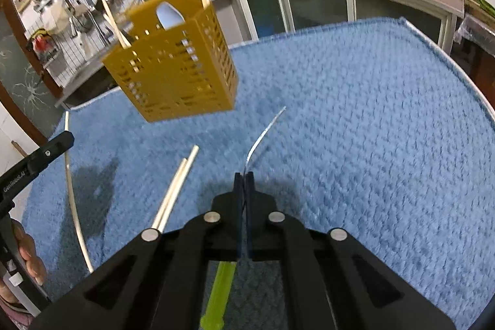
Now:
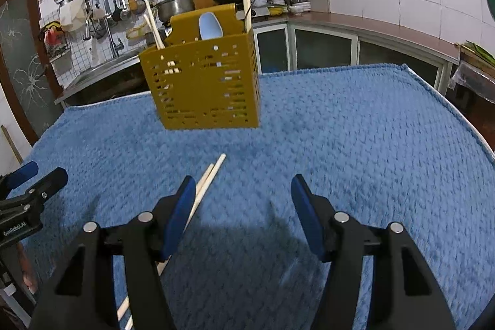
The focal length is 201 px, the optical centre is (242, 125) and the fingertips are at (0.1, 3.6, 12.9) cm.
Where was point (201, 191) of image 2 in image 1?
[176, 188]
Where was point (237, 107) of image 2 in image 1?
[206, 93]
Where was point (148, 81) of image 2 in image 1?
[117, 81]
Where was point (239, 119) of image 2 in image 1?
[211, 104]
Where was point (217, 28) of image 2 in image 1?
[176, 14]
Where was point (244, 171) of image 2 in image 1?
[216, 163]
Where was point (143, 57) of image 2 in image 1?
[105, 61]
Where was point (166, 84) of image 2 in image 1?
[134, 83]
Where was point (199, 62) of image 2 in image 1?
[157, 57]
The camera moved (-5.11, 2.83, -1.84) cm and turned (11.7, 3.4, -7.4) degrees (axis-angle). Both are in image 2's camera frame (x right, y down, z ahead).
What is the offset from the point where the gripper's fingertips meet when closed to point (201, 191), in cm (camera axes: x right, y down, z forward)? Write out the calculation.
In image 1: (176, 188)
Lens distortion: too large to triangulate
Depth by eye ≈ 19.8 cm
Right of the camera ≈ -4.3 cm
Down from the camera ≈ 6.8 cm
From the fingertips = (right, down, depth) - fingertips = (-4.3, 6.8, 19.8) - (0.1, 3.6, 12.9) = (-4.4, 3.2, 6.9) cm
Between the fingers? no
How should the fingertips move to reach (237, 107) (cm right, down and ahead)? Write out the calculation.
In image 1: (206, 93)
Lens distortion: small
With the camera's turn undone = (206, 93) rotated by (-11.7, -3.4, 7.4) degrees = (196, 129)
Disparity in x = 196 - 237 = -41 px
Pixels from centre = 196 - 242 = -46 px
Depth = (focal length × move right - pixels from centre × move ahead) / disparity = (201 × (-5.11) - (-46) × (-1.84)) / (-41) = (-1027.11 - 84.64) / (-41) = -1111.75 / (-41) = 27.1 cm
Right of the camera = (x - centre x) × depth / focal length = (237 - 242) × 27.1 / 201 = -0.7 cm
Down from the camera = (y - centre y) × depth / focal length = (107 - 125) × 27.1 / 201 = -2.4 cm
From the fingertips = (right, down, depth) - fingertips = (-0.7, -2.4, 27.1) - (0.1, 3.6, 12.9) = (-0.8, -6.0, 14.2) cm
Between the fingers? no
